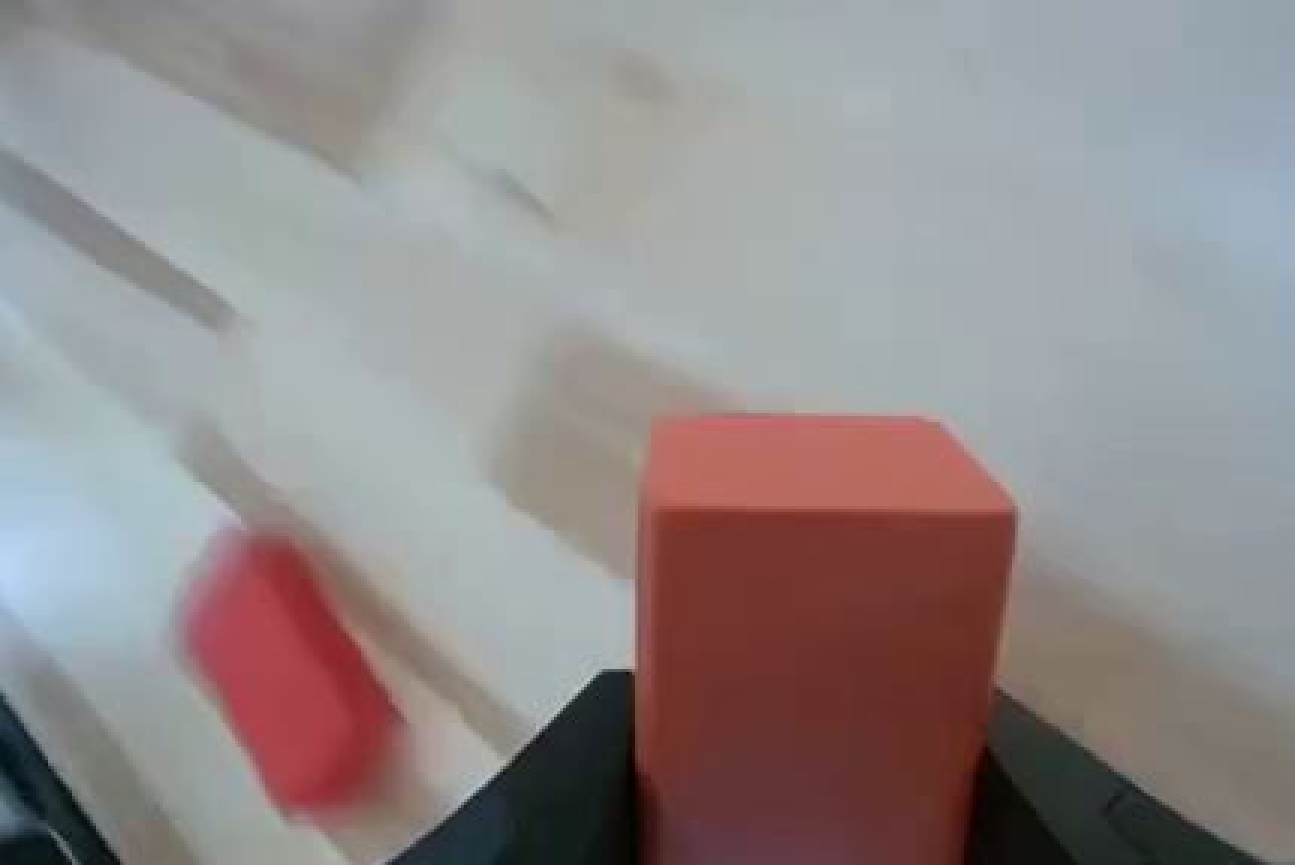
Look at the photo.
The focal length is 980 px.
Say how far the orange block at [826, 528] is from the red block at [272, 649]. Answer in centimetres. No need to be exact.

16 cm

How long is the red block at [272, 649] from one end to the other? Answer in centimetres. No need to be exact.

6 cm

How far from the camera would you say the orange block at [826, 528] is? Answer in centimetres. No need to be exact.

7 cm

